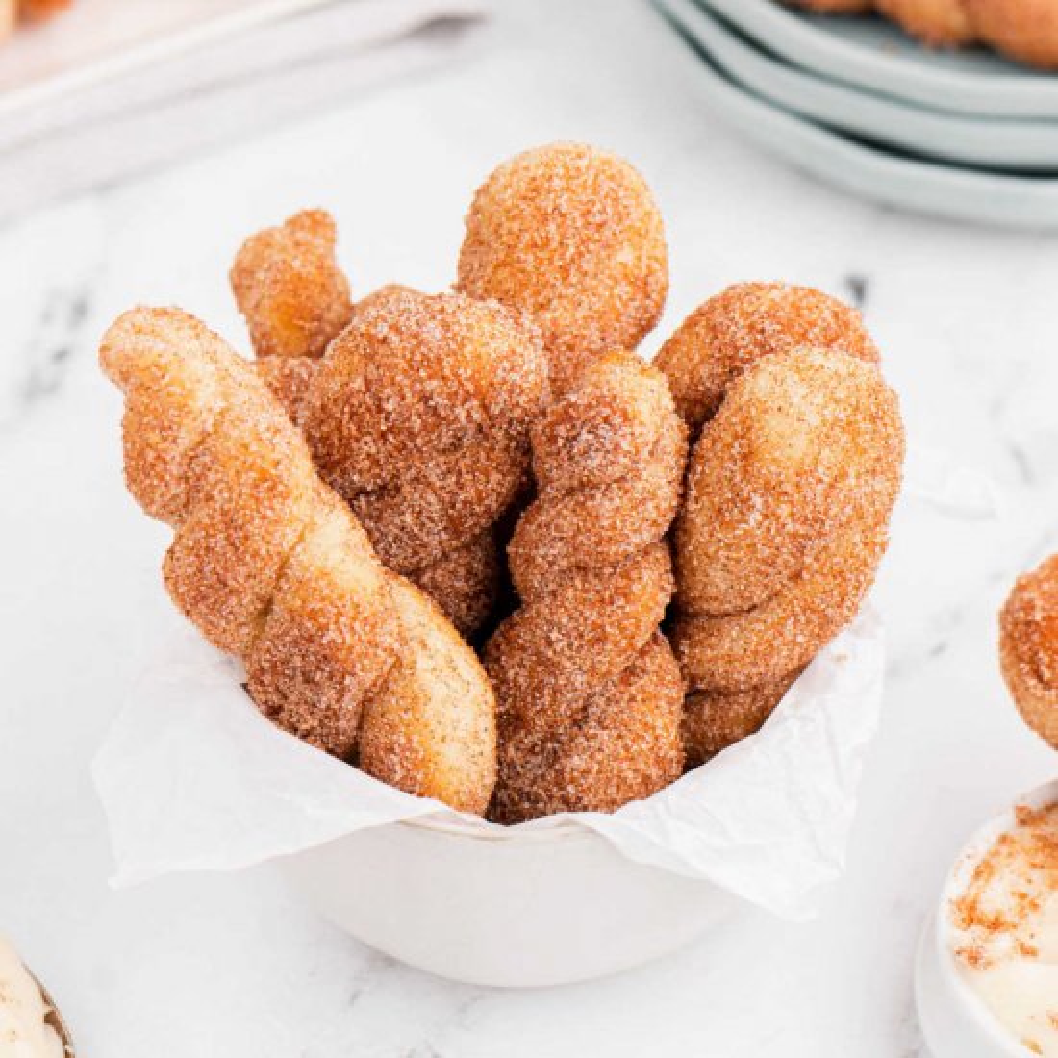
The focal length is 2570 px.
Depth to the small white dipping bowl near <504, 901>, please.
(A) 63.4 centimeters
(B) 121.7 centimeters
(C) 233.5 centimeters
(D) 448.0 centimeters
(A) 63.4 centimeters
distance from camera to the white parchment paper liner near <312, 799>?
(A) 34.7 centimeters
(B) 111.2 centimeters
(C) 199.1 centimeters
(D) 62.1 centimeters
(D) 62.1 centimeters
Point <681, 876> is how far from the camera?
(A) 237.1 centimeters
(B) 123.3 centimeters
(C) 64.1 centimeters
(C) 64.1 centimeters
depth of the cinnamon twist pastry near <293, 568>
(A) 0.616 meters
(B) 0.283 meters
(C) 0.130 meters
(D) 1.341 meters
(A) 0.616 meters
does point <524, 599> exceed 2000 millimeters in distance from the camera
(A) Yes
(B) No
(B) No
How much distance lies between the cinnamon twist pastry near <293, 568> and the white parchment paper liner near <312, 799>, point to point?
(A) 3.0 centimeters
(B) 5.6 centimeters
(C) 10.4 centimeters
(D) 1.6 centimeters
(B) 5.6 centimeters
